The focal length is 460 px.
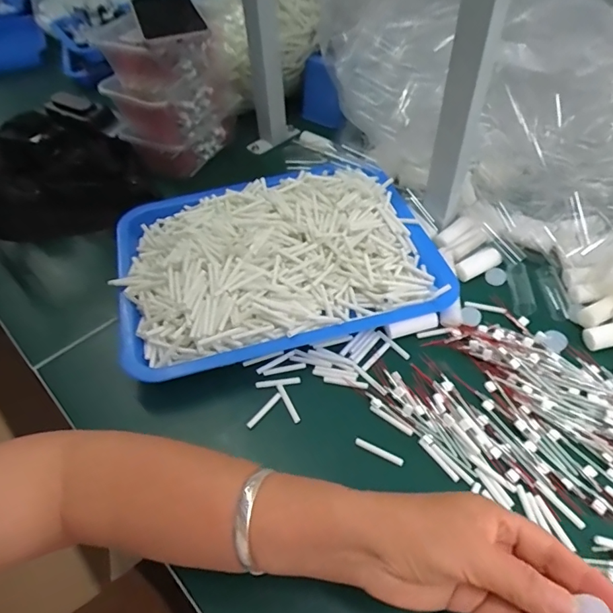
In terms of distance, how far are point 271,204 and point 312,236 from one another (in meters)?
0.056

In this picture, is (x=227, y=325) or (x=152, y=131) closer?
(x=227, y=325)

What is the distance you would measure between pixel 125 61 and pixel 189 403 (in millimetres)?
386

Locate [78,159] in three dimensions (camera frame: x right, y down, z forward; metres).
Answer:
(-0.277, -0.178, 0.554)

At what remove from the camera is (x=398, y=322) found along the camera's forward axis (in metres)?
0.432

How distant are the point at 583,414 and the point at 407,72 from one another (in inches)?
15.78

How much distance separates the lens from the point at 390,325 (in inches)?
16.90

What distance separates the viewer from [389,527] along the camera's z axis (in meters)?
0.257

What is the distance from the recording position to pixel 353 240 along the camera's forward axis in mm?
491

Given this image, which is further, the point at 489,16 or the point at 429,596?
the point at 489,16

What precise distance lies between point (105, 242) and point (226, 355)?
255 mm

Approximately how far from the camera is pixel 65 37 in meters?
0.746

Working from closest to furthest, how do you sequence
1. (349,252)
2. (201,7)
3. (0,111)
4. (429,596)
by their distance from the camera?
1. (429,596)
2. (349,252)
3. (201,7)
4. (0,111)

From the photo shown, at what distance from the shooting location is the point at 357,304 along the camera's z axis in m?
0.463

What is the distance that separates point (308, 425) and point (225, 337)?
0.106m

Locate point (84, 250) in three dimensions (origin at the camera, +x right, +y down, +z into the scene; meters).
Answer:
(-0.268, -0.068, 0.550)

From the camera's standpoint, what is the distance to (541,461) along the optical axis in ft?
1.180

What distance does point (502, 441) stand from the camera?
1.219 feet

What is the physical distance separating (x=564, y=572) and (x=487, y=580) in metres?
0.048

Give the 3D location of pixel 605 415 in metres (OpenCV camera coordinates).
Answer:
(0.246, 0.090, 0.376)

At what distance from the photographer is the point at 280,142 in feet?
2.220

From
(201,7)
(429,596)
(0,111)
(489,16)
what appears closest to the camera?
(429,596)

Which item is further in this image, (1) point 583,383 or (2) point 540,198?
(2) point 540,198
